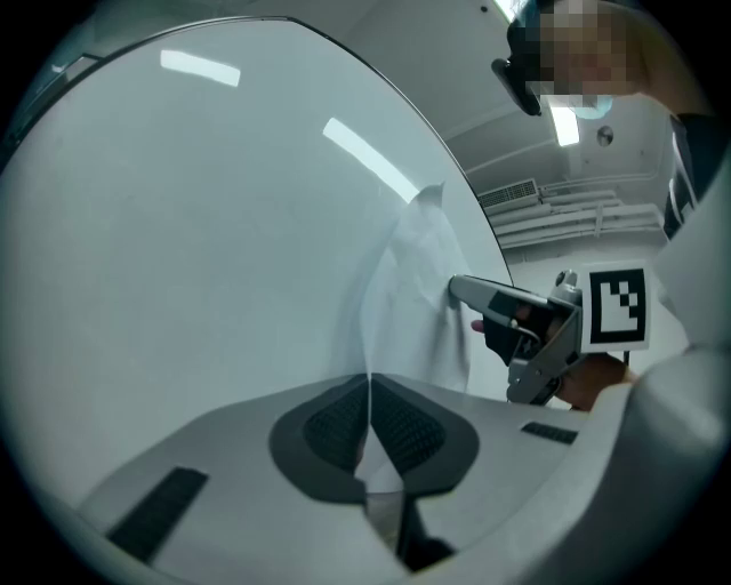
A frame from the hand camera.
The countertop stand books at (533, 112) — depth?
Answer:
I don't see the countertop stand books anywhere in the frame.
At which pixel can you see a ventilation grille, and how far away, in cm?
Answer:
(509, 193), 128.1 cm
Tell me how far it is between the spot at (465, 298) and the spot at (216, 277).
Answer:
Around 20.2 cm.
